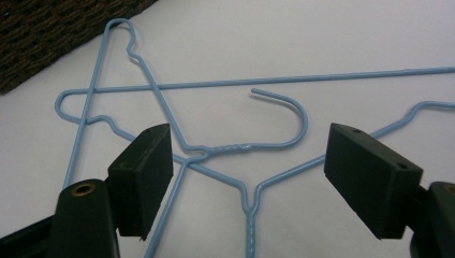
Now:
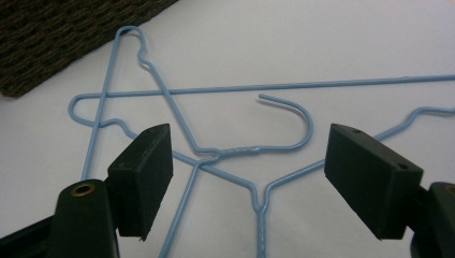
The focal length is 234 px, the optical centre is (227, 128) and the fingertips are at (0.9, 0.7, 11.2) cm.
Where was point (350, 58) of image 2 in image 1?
[348, 50]
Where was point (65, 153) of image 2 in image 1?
[51, 151]
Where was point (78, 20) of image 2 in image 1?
[65, 13]
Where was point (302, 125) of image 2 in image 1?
[297, 121]
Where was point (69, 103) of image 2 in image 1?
[56, 99]
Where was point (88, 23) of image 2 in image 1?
[75, 15]
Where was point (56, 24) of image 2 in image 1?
[41, 16]
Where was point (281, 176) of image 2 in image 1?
[273, 175]
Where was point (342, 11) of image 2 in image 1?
[342, 1]
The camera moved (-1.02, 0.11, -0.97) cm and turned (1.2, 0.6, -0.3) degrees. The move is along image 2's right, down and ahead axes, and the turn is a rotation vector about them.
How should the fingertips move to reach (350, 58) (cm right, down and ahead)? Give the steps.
In image 1: (348, 50)
Lens distortion: small
Without the rotation = (348, 50) rotated by (-1.2, -0.6, 0.3) degrees = (345, 56)
Shift in x = 345 - 350 = -5 px, too small to triangulate
Depth ~ 23.8 cm
Right of the camera = (x - centre x) * depth / focal length = (350 - 227) * 23.8 / 234 = 12.5 cm
Down from the camera = (y - centre y) * depth / focal length = (58 - 128) * 23.8 / 234 = -7.1 cm
Offset = (right, down, depth) - fingertips = (12.5, -7.1, 23.8) - (0.9, 0.7, 11.2) = (11.6, -7.8, 12.6) cm
Would closing now pinch that exact spot? no
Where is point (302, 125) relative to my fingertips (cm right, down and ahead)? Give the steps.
In image 1: (297, 121)
Lens distortion: small
Without the rotation = (297, 121) rotated by (-1.2, -0.6, 0.3) degrees = (294, 126)
Shift in x = 294 - 302 = -8 px, too small to triangulate
Depth ~ 20.4 cm
Right of the camera = (x - centre x) * depth / focal length = (302 - 227) * 20.4 / 234 = 6.5 cm
Down from the camera = (y - centre y) * depth / focal length = (125 - 128) * 20.4 / 234 = -0.3 cm
Offset = (right, down, depth) - fingertips = (6.5, -0.3, 20.4) - (0.9, 0.7, 11.2) = (5.6, -1.0, 9.2) cm
Would closing now pinch that exact spot? no
